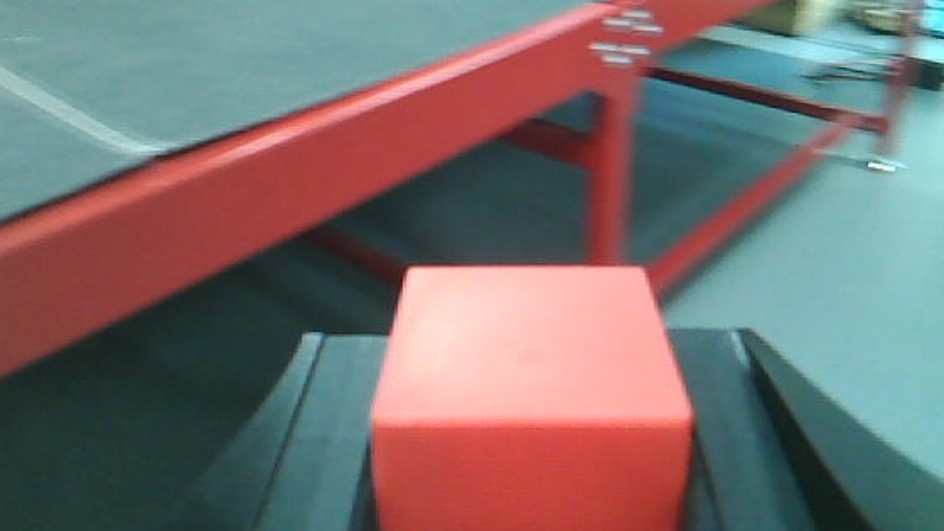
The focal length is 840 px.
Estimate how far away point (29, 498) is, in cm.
140.6
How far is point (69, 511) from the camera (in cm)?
137.7
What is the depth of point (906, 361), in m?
1.67
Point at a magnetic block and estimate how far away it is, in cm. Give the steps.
Pixel: (533, 410)
Edges: (373, 429), (693, 429)
Size in the image = 693 - 373 = 320 px
True size ≈ 3.5 cm
Depth = focal length × true size / size in the image = 840 × 3.5 / 320 = 9.2 cm
